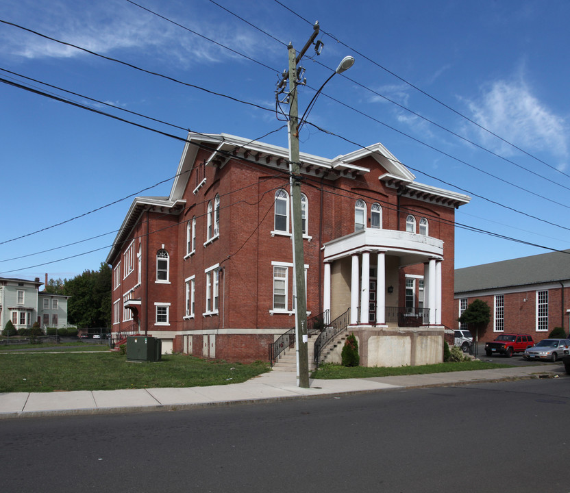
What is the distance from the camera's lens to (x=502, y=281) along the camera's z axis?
1938 inches

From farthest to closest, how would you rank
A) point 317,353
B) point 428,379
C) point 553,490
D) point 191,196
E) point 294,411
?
1. point 191,196
2. point 317,353
3. point 428,379
4. point 294,411
5. point 553,490

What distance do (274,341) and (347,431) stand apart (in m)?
14.5

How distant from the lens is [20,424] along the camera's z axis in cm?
941

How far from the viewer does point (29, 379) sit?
50.0ft

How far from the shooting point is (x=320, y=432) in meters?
8.84

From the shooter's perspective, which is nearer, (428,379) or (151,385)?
(151,385)

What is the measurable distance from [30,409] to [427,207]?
2502 cm

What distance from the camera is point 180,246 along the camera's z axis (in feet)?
109

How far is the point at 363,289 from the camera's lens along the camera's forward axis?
71.3ft

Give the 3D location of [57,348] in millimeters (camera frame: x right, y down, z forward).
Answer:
(-18890, 8519, 41719)

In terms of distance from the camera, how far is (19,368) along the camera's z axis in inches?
751

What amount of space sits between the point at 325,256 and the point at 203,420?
51.1 feet

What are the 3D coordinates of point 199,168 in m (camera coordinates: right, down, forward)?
(-4.95, -4.55, 29.09)

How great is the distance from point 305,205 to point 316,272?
3.48 metres

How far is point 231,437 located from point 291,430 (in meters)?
1.20

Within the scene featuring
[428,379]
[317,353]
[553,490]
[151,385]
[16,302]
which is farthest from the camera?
[16,302]

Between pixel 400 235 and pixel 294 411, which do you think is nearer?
pixel 294 411

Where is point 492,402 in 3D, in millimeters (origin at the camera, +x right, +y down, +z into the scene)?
(5224, 3933, 12602)

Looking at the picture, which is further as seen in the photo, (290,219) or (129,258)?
(129,258)

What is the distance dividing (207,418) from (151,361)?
13726 millimetres

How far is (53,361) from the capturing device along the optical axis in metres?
23.0

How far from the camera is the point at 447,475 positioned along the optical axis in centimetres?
630
